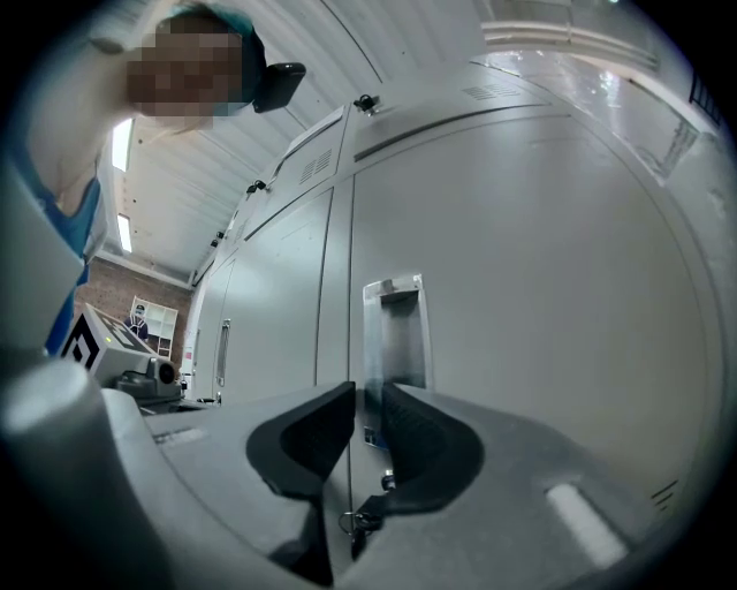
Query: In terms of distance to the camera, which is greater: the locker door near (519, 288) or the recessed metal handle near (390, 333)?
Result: recessed metal handle
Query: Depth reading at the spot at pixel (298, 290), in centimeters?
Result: 16.7
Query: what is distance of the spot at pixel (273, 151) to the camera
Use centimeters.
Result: 128.1
